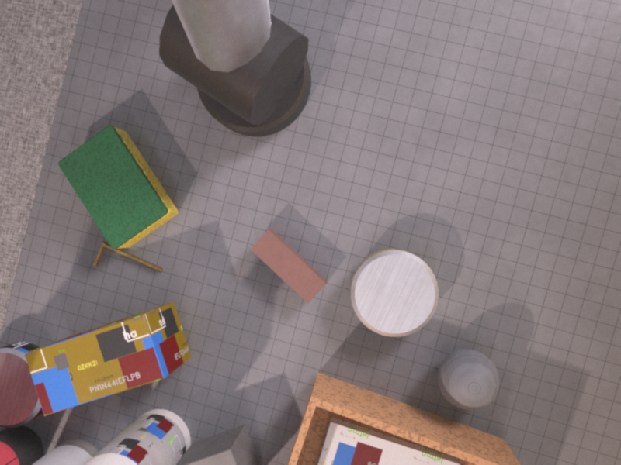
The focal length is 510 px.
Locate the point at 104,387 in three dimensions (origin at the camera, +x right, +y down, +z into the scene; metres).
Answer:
(-0.193, 0.146, 0.475)

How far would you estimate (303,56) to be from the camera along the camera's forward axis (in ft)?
1.475

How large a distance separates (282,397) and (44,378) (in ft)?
0.765

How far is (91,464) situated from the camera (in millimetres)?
426

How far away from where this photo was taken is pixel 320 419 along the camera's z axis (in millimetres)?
531

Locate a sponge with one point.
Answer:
[117,187]

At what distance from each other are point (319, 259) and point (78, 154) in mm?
271

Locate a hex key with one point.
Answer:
(126, 255)

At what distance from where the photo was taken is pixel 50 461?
0.508 metres

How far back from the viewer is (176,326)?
53.3 cm

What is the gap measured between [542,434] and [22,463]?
53.7 centimetres

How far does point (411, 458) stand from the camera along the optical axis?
1.671 ft

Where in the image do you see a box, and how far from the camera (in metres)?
(108, 359), 0.474 metres

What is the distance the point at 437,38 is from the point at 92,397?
488 mm

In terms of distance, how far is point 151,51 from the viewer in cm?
54.6

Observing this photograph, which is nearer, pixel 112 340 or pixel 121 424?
pixel 112 340

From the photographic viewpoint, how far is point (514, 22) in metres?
0.509

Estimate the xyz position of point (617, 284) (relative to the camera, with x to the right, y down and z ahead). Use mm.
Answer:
(305, 51, 503)

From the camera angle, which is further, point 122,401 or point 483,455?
point 122,401

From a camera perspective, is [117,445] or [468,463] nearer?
[117,445]

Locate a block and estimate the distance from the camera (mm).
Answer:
(289, 265), 510 mm
